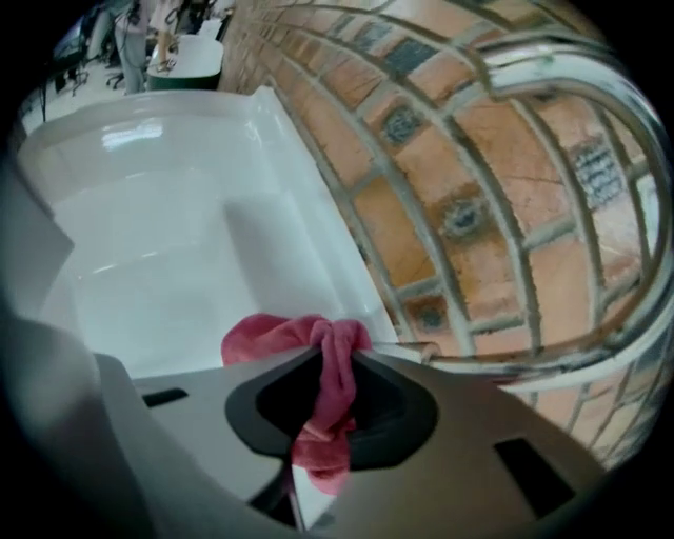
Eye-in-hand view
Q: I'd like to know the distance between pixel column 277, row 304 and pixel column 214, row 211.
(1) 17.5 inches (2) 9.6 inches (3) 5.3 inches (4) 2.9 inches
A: (3)
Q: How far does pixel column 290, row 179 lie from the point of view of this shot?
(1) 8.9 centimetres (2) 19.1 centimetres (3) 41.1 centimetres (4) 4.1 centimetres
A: (2)
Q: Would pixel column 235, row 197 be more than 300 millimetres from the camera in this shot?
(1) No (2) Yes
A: (1)
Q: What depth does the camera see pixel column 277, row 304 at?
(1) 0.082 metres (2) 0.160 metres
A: (2)
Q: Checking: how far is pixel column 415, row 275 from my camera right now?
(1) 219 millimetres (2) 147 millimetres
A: (2)
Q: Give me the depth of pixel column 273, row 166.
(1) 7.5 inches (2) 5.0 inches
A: (1)
